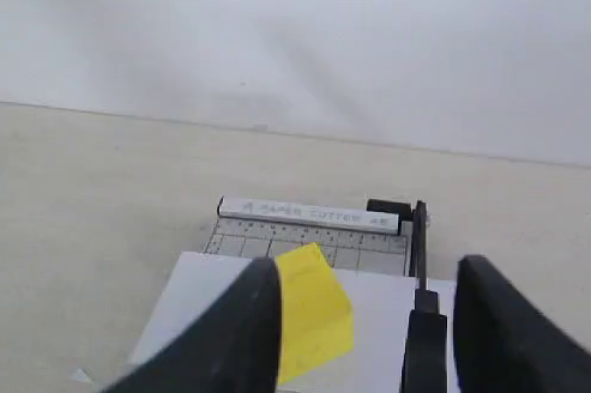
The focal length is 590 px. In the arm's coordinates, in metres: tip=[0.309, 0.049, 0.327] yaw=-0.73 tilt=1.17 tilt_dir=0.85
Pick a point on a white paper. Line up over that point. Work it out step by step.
White paper: at (363, 375)
Where the gripper would land: below the image
Offset right in the image ≈ -0.004 m
Offset up in the image ≈ 0.126 m
Image right, in the arm's axes = (cos(yaw), sin(yaw)) = (cos(-0.73), sin(-0.73)) = (0.745, -0.667)
Image up, in the arm's axes = (-sin(yaw), cos(yaw)) = (0.667, 0.745)
Move = offset right * image right + offset up * image up = -0.004 * (0.745, -0.667) + 0.126 * (0.667, 0.745) = (0.081, 0.097) m
Target = tip + move = (0.309, 0.049) + (0.081, 0.097) = (0.390, 0.146) m
Distance to move = sqrt(0.081^2 + 0.097^2) = 0.126 m
Lined up to begin with (within 0.02 m)? 0.126 >= 0.02, so no
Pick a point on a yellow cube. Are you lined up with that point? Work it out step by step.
Yellow cube: at (318, 318)
Where the gripper would land: below the image
Offset right in the image ≈ -0.034 m
Offset up in the image ≈ 0.136 m
Image right, in the arm's axes = (cos(yaw), sin(yaw)) = (cos(-0.73), sin(-0.73)) = (0.745, -0.667)
Image up, in the arm's axes = (-sin(yaw), cos(yaw)) = (0.667, 0.745)
Move = offset right * image right + offset up * image up = -0.034 * (0.745, -0.667) + 0.136 * (0.667, 0.745) = (0.065, 0.124) m
Target = tip + move = (0.309, 0.049) + (0.065, 0.124) = (0.374, 0.173) m
Distance to move = sqrt(0.065^2 + 0.124^2) = 0.140 m
Lined up (within 0.02 m)? 0.140 >= 0.02, so no
